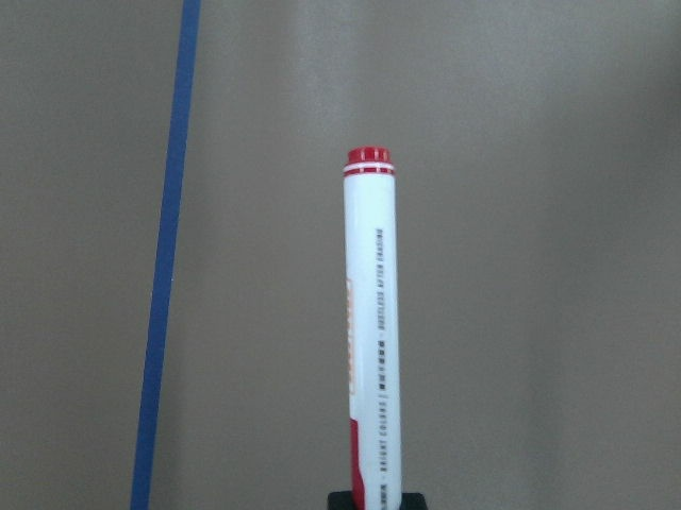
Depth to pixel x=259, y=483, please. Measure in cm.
Around 29.3 cm.
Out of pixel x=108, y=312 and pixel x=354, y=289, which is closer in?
Pixel x=354, y=289 is closest.
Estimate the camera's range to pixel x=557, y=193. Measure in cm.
It's 31.6 cm away.
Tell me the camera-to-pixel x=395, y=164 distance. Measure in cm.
Roughly 30.3 cm from the viewpoint.
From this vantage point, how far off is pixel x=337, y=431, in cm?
I'd say 29.8 cm.
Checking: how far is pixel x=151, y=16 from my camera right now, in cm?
The depth is 28.6 cm.
